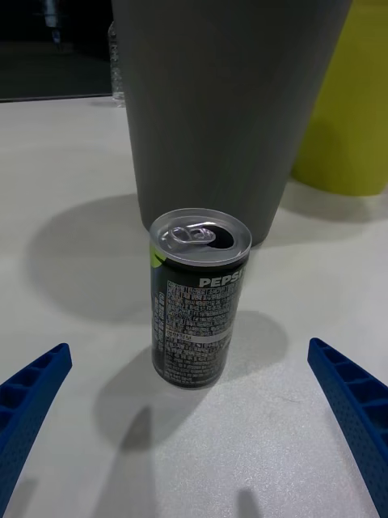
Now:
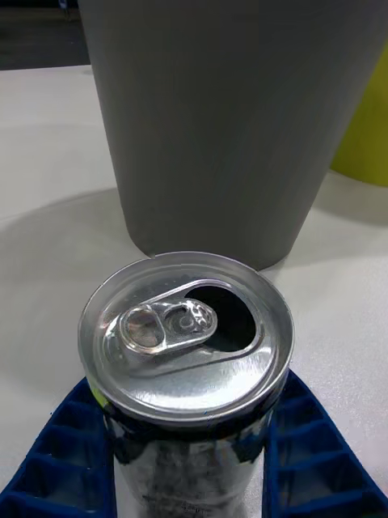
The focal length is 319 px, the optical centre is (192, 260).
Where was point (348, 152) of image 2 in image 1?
[312, 166]
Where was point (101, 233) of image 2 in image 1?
[122, 225]
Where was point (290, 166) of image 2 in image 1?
[261, 169]
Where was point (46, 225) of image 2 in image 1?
[78, 220]
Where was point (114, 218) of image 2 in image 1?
[130, 215]
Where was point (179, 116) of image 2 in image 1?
[187, 136]
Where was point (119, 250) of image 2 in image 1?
[137, 237]
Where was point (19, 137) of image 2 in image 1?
[44, 156]
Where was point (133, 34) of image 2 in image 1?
[160, 86]
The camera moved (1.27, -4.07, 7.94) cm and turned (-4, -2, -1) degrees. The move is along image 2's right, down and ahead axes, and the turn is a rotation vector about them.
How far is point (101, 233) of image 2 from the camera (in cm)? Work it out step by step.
In image 1: (122, 225)
Lens distortion: small
Without the rotation = (122, 225) rotated by (4, 2, 1) degrees = (134, 201)
Disparity in x = 134 - 101 = 33 px
Pixels from centre = 134 - 192 = -58 px
Depth = (focal length × move right - pixels from centre × move ahead) / disparity = (319 × 1.27 - (-58) × 7.94) / 33 = (405.13 - (-460.52)) / 33 = 865.65 / 33 = 26.2 cm
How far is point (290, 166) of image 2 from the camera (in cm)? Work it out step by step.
In image 1: (261, 169)
Lens distortion: small
Without the rotation = (261, 169) rotated by (4, 2, 1) degrees = (276, 145)
Disparity in y = 145 - 166 = -21 px
Pixels from centre = 145 - 260 = -115 px
Depth = (focal length × move down - pixels from centre × move ahead) / disparity = (319 × (-4.07) - (-115) × 7.94) / (-21) = (-1298.33 - (-913.1)) / (-21) = -385.23 / (-21) = 18.3 cm
